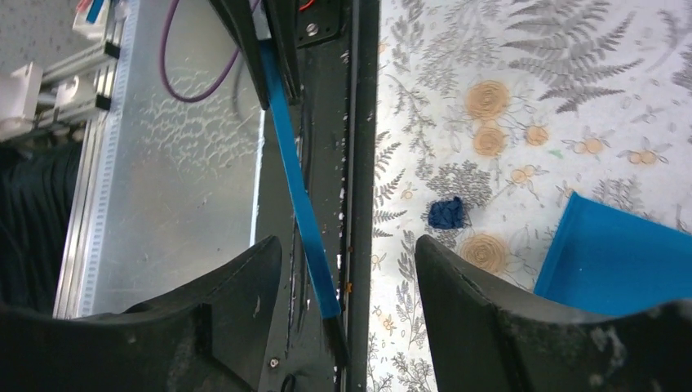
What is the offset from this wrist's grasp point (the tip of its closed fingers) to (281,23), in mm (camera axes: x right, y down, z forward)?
(-28, -94, 2)

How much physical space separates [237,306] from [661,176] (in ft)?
1.05

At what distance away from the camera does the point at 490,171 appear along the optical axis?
32.3 cm

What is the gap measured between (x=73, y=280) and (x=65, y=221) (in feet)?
0.77

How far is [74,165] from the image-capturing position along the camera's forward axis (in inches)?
29.61

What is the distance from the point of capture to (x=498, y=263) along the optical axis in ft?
1.01

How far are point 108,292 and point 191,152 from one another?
0.27m

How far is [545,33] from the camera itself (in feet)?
1.05

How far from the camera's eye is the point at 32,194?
0.80 meters

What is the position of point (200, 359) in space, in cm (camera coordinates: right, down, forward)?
(-3.0, 3.2, 7.0)

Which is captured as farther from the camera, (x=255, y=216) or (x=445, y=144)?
(x=255, y=216)

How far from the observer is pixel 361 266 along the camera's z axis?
370 millimetres

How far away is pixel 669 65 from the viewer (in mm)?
274

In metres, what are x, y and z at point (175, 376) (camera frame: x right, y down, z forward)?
(-0.031, 0.031, 0.062)

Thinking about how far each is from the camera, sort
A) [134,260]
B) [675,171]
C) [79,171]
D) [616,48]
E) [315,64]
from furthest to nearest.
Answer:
[79,171] → [134,260] → [315,64] → [616,48] → [675,171]

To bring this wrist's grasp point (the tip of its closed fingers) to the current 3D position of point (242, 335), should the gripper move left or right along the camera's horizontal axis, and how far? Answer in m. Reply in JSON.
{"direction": "left", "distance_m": 0.028}

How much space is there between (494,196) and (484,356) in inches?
10.64

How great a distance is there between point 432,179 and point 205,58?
41.9cm

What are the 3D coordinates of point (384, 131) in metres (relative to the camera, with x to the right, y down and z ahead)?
(0.038, -0.073, 0.381)

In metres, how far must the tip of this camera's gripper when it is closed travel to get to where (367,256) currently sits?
0.22

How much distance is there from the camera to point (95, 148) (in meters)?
0.66

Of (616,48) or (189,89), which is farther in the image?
(189,89)

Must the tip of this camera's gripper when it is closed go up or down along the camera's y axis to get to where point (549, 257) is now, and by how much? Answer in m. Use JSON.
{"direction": "down", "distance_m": 0.027}

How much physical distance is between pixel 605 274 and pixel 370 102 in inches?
10.77

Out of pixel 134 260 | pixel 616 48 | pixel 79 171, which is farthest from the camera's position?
pixel 79 171

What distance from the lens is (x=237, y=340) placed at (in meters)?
0.09

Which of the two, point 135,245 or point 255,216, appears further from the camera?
point 135,245
